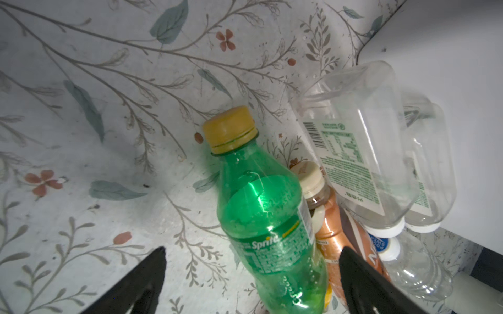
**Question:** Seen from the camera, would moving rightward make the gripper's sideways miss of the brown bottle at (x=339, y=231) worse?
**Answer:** no

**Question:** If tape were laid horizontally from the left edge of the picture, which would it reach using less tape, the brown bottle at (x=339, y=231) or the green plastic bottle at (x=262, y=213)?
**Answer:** the green plastic bottle

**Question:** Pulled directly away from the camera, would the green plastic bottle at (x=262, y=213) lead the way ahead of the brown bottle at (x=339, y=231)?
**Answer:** no

